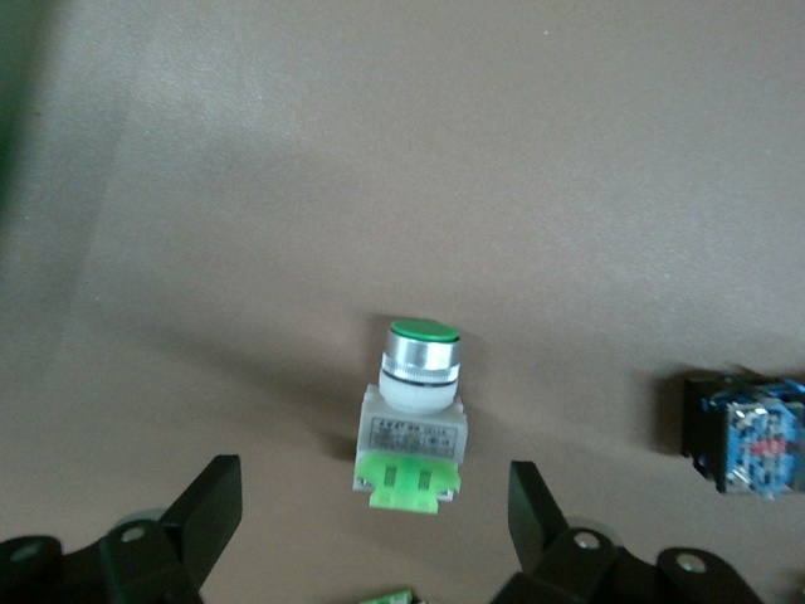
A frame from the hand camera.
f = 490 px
How far is the green-faced button located at (414, 408) from the fingertips, broken down into sideways, up-down and forward-back in millimeters?
13 mm right, 29 mm up and 0 mm forward, relative to the hand.
